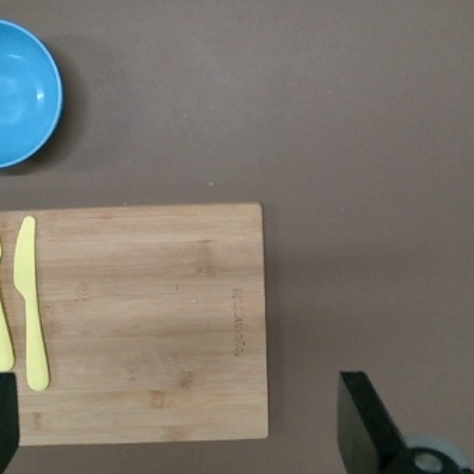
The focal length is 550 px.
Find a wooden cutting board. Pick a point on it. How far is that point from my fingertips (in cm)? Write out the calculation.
Where the fingertips would meet: pixel (179, 383), depth ≈ 16.4 cm
Wooden cutting board: pixel (178, 398), depth ≈ 54.1 cm
Forward = object depth - fingertip depth = 54.1 - 16.4 = 37.7 cm
Right of the fingertips ≈ -2.4 cm
Down from the fingertips ≈ 15.8 cm
Distance = √(forward² + right² + down²) = √(37.7² + (-2.4)² + 15.8²) = 40.9 cm
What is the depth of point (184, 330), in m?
0.54
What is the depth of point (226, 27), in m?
0.54
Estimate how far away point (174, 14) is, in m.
0.54
